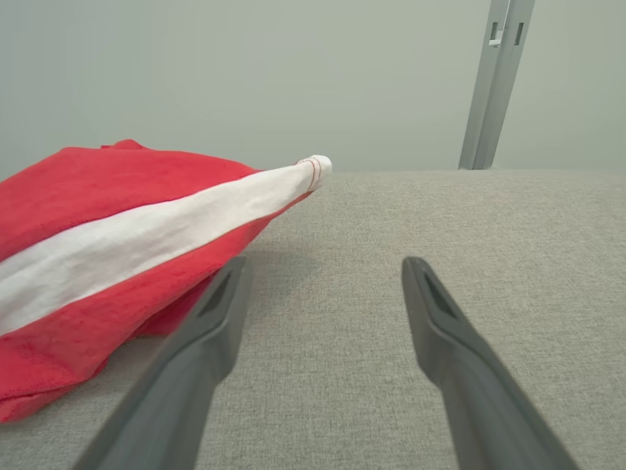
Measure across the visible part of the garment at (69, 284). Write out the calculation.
Physical span ≈ 10.6 cm
Endpoints: (21, 172), (104, 364)
Apparent span = sqrt((104 - 21)^2 + (364 - 172)^2) = 209 px
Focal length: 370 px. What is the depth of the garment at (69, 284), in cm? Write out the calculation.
Depth = focal length * physical span / apparent span = 370 * 10.6 / 209 = 18.8 cm
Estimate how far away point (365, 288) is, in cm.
26.6
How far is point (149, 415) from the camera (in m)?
0.062
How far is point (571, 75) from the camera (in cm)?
66.2
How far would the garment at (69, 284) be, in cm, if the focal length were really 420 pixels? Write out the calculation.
Depth = focal length * physical span / apparent span = 420 * 10.6 / 209 = 21.3 cm
